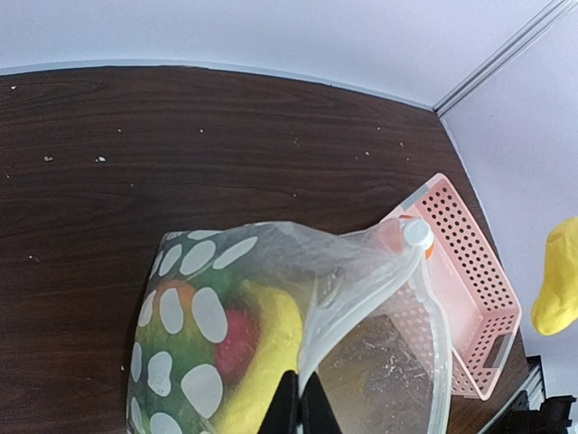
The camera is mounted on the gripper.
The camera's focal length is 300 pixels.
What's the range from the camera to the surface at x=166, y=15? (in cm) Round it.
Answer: About 34 centimeters
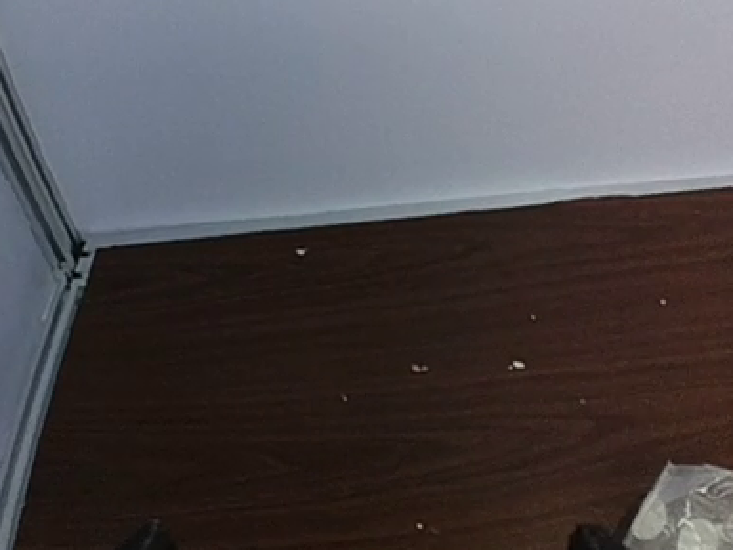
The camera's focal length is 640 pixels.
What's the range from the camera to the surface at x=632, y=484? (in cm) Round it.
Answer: About 38 centimeters
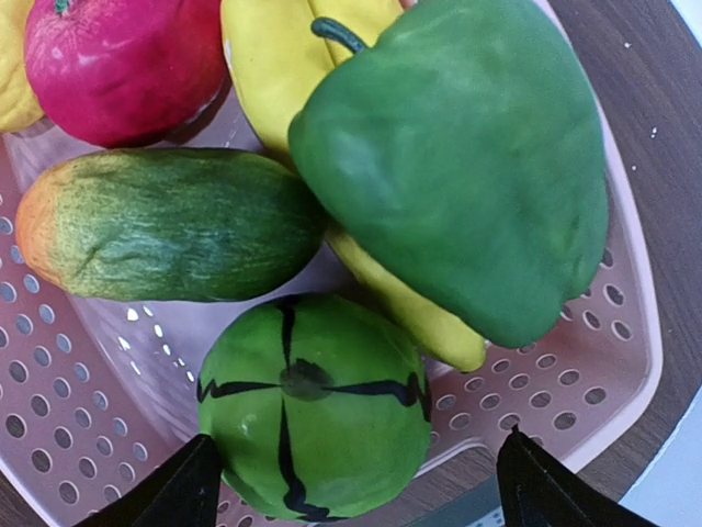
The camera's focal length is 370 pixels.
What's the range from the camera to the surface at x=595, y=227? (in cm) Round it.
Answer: About 7 centimeters
